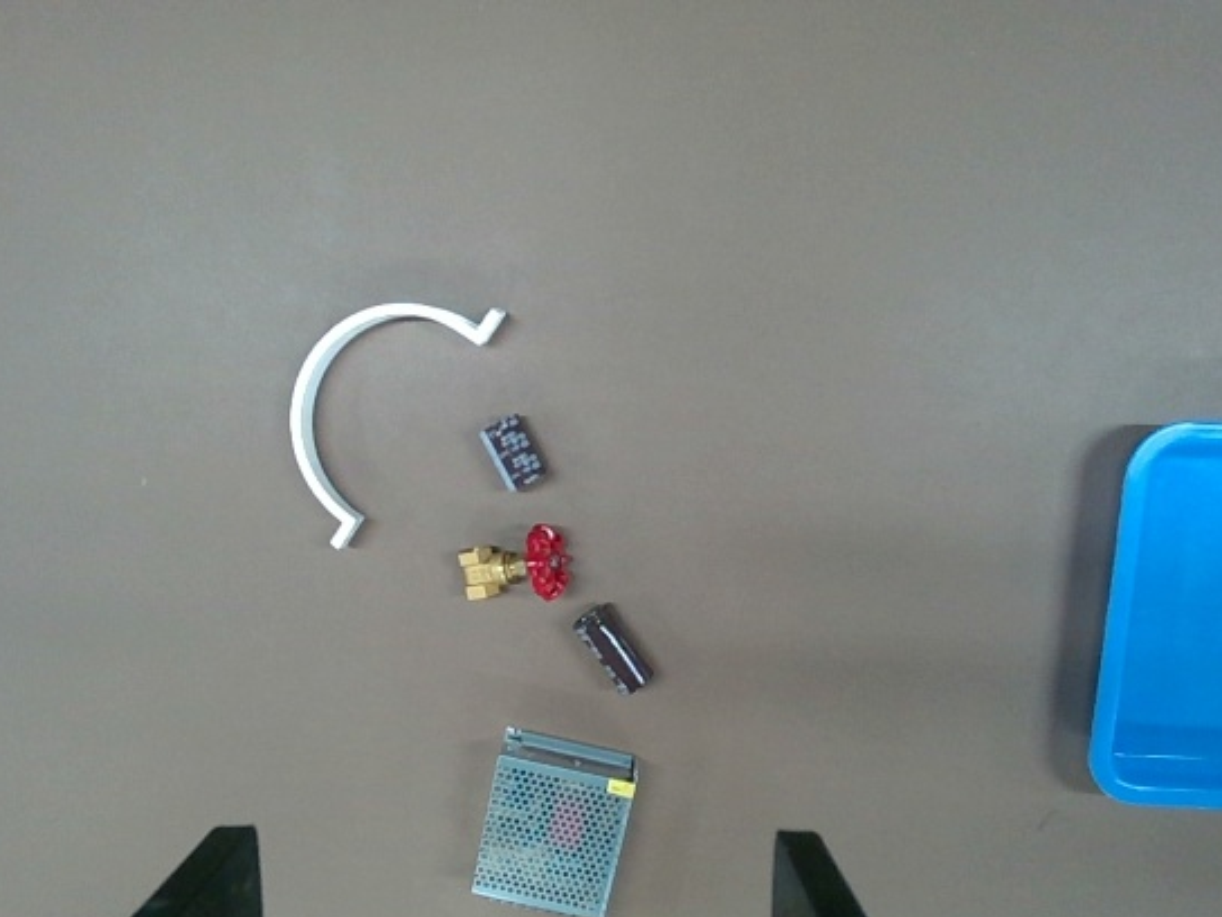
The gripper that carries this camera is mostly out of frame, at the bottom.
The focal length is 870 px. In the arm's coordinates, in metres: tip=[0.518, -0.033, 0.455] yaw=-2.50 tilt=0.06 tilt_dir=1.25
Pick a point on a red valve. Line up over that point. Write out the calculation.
Red valve: pixel (546, 551)
Going straight down, the gripper lands at: (588, 557)
Offset right in the picture ≈ -0.026 m
Offset up in the picture ≈ 0.010 m
Picture right, in the arm's axes = (cos(yaw), sin(yaw)) = (cos(-2.50), sin(-2.50)) = (-0.801, -0.598)
Picture up, in the arm's axes = (-sin(yaw), cos(yaw)) = (0.598, -0.801)
Move = offset right × picture right + offset up × picture up = -0.026 × (-0.801, -0.598) + 0.010 × (0.598, -0.801) = (0.027, 0.008) m
New position = tip + move = (0.518, -0.033) + (0.027, 0.008) = (0.545, -0.025) m
Length of the move = √(0.027² + 0.008²) = 0.028 m
Already lined up (within 0.02 m)? 0.028 ≥ 0.02, so no
